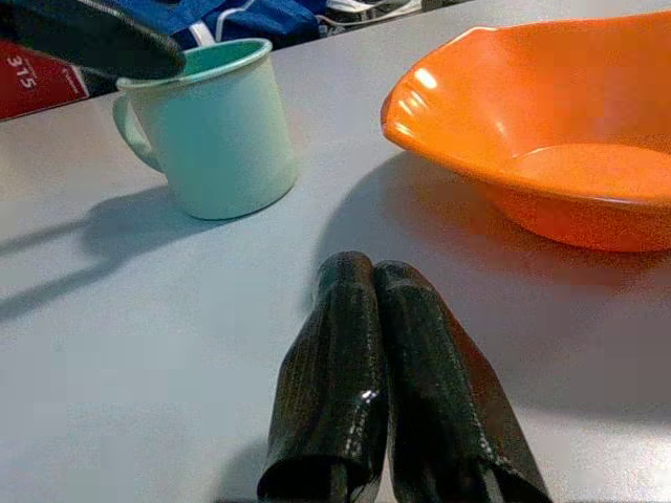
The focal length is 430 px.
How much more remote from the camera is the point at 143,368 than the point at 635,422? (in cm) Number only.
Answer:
5.0
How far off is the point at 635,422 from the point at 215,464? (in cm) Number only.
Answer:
11.6
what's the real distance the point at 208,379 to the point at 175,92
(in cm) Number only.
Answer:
12.8
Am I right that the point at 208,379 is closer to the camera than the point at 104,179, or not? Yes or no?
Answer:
yes
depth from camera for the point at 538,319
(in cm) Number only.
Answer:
14.2
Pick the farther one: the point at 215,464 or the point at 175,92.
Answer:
point at 175,92
